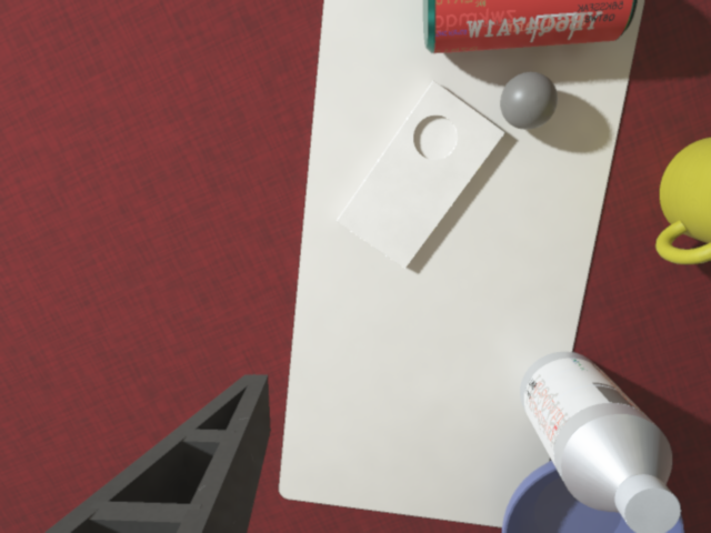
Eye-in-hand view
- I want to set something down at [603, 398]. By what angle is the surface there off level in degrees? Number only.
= 90
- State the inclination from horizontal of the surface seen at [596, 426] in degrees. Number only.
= 56
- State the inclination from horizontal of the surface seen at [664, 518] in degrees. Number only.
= 0
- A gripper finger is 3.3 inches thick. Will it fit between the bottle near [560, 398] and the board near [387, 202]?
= yep
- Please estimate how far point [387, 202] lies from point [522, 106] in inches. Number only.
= 4.7
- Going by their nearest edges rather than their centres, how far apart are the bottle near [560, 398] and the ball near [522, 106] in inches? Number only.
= 7.2
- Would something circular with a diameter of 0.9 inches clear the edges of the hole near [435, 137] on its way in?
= yep
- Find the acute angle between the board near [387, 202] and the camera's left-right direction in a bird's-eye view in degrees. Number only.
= 55
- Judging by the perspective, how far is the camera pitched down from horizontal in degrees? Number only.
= 78
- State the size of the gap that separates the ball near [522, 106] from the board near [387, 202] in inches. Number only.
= 0.3
